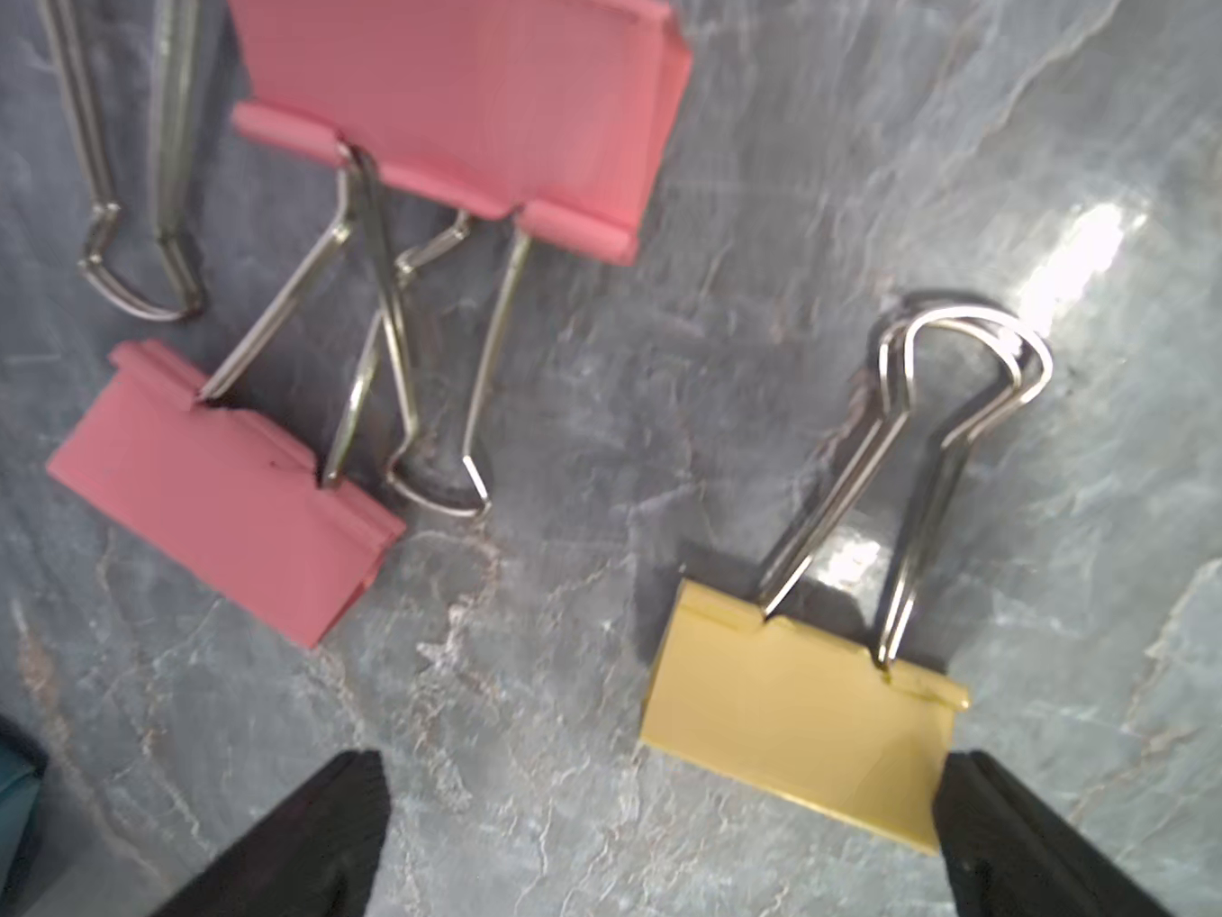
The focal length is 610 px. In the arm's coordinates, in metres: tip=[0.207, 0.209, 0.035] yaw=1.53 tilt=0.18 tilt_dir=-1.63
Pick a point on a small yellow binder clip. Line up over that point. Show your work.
Small yellow binder clip: at (798, 711)
Where the gripper would land: (665, 757)
Error right in the picture ≈ 0.021 m
Error up in the picture ≈ 0.008 m
Picture right, in the arm's axes = (cos(yaw), sin(yaw)) = (cos(1.53), sin(1.53)) = (0.041, 0.999)
Picture up, in the arm's axes = (-sin(yaw), cos(yaw)) = (-0.999, 0.041)
Move = error right × picture right + error up × picture up = 0.021 × (0.041, 0.999) + 0.008 × (-0.999, 0.041) = (-0.007, 0.021) m
Goal = tip + move = (0.207, 0.209) + (-0.007, 0.021) = (0.200, 0.230) m
Distance to move = √((-0.007)² + 0.021²) = 0.022 m
Lined up before moving (within 0.02 m)? 0.022 ≥ 0.02, so no
